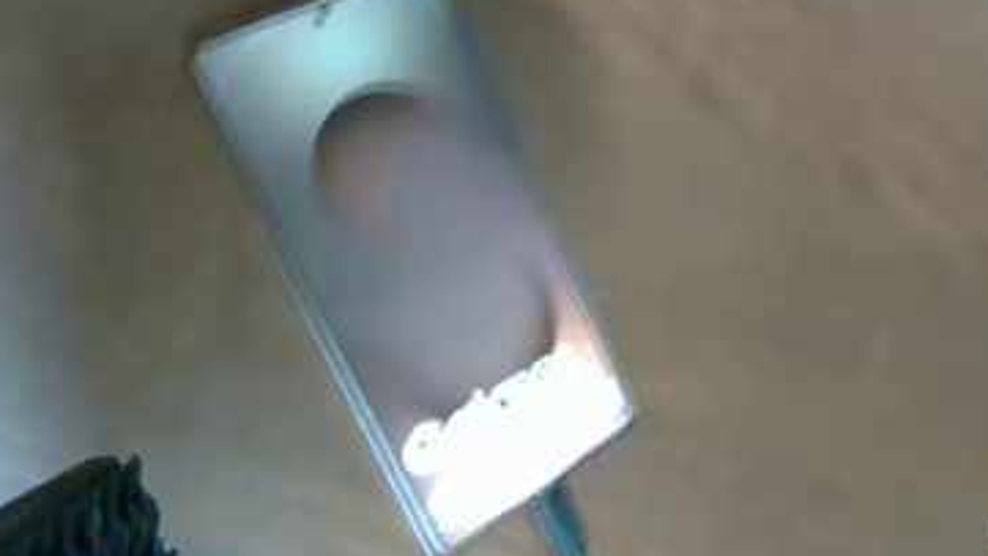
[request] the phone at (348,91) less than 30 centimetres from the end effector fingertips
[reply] Yes.
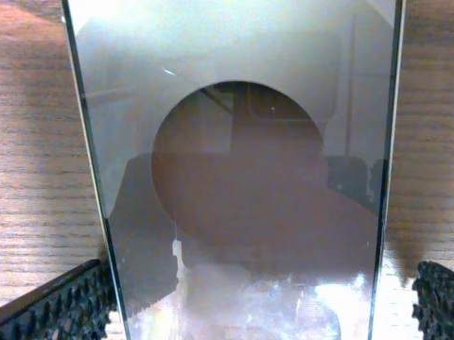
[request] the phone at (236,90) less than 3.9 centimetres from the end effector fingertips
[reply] No.
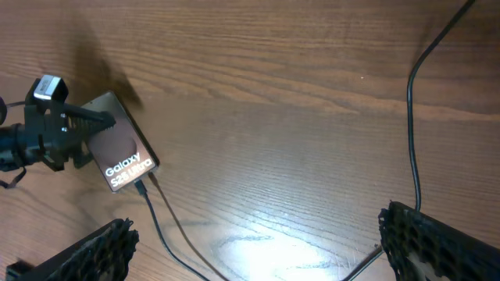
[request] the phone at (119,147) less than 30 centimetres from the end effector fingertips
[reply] No.
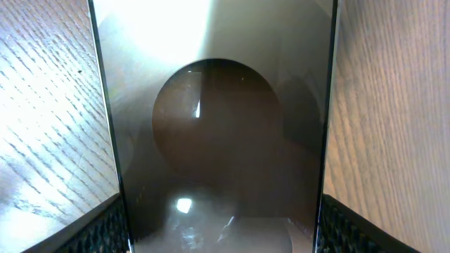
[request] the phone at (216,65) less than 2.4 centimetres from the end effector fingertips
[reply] No.
